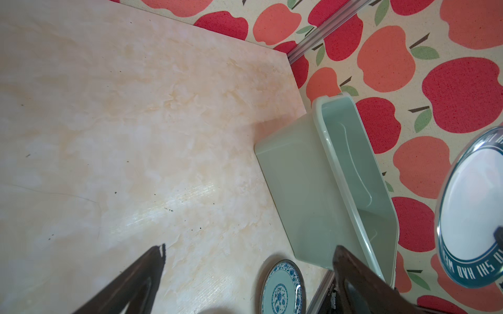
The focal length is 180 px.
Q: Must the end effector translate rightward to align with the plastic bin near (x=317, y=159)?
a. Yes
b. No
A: a
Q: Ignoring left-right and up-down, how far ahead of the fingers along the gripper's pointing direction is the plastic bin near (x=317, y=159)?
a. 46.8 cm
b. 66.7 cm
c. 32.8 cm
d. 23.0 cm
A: d
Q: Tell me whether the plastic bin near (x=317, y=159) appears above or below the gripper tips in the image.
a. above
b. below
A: a
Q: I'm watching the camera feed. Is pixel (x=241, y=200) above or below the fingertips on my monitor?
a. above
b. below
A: a
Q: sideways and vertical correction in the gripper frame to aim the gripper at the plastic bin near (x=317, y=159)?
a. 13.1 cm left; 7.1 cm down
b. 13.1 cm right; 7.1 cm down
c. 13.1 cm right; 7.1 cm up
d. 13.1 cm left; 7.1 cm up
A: b
